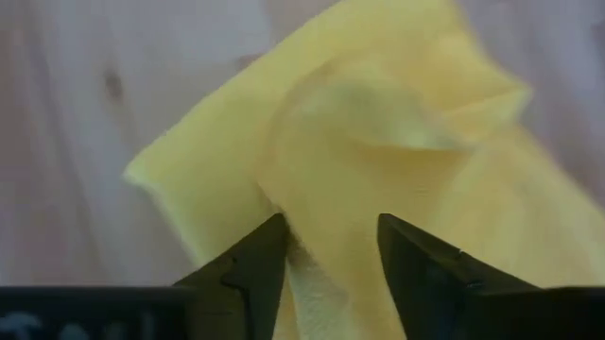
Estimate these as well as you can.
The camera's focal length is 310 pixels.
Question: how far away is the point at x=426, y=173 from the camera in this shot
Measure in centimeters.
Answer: Its depth is about 12.9 centimeters.

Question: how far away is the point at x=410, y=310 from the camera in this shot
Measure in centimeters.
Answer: Its depth is about 8.1 centimeters.

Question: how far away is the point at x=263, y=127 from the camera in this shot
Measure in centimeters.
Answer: Its depth is about 12.0 centimeters.

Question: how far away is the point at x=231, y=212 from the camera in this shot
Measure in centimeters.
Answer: Its depth is about 11.4 centimeters.

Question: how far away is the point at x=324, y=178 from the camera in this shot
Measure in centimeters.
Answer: Its depth is about 12.1 centimeters.

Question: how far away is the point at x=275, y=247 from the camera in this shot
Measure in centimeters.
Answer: Its depth is about 8.3 centimeters.

